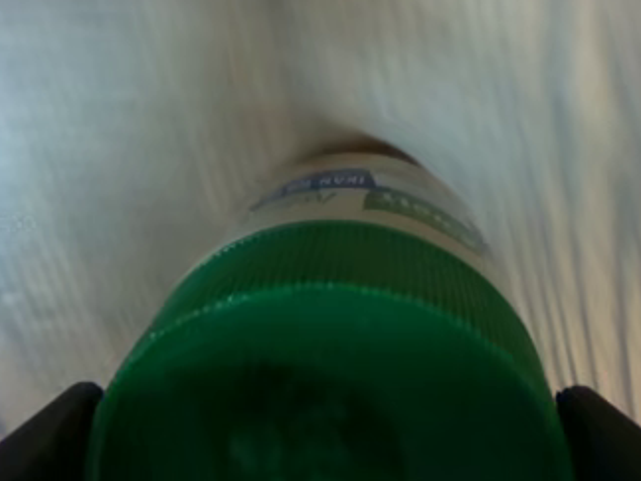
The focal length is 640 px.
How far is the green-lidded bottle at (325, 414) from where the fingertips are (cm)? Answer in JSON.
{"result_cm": 2.3}
